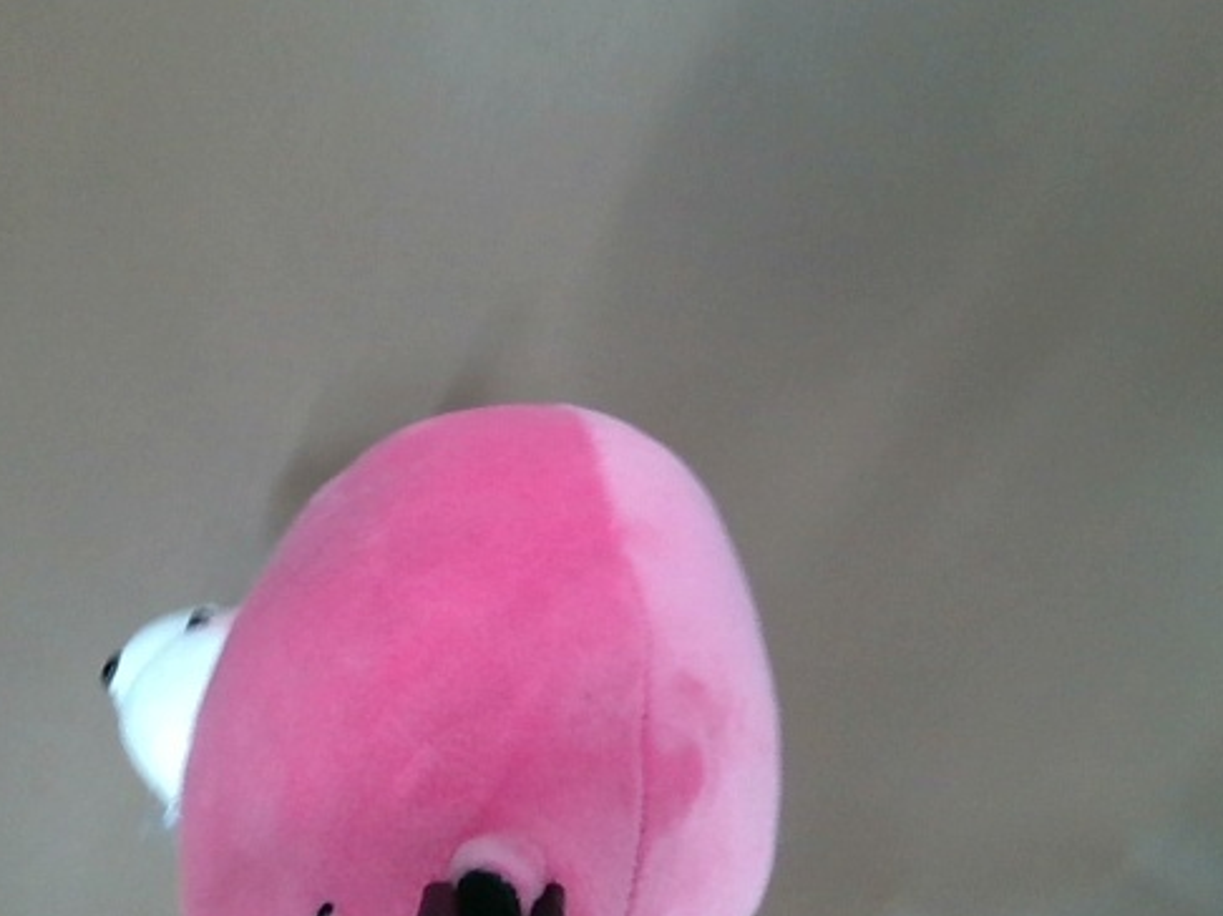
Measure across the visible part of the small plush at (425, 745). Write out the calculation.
Physical size ≈ 13.2 cm
Edges: (178, 822), (760, 643)
Apparent size = √((760 − 178)² + (822 − 643)²) = 609 px
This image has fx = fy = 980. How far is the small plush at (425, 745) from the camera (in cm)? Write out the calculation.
Distance from the camera = focal length × physical size ÷ apparent size = 980 × 13.2 ÷ 609 = 21.2 cm
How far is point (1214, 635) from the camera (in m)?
0.579
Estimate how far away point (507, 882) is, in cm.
16.5
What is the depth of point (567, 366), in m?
0.520
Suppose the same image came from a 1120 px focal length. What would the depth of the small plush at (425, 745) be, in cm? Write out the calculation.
Distance from the camera = focal length × physical size ÷ apparent size = 1120 × 13.2 ÷ 609 = 24.3 cm
